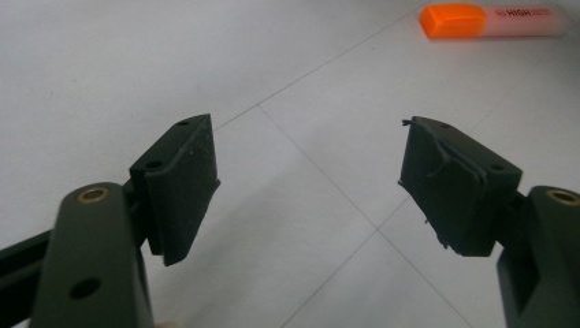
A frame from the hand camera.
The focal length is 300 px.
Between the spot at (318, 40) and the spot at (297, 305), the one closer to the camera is the spot at (297, 305).
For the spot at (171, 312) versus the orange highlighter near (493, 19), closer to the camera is the spot at (171, 312).
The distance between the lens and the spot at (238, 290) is 12cm.
